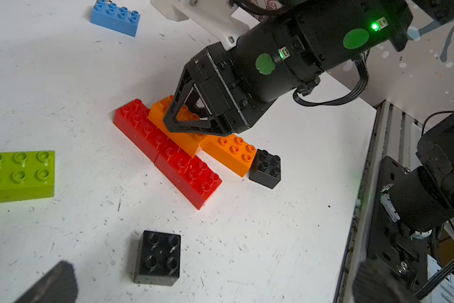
The black square: how wide? Answer in mm. Number only. -> 35
What's the distance from my viewpoint to the black square? Answer in mm. Number only. -> 328
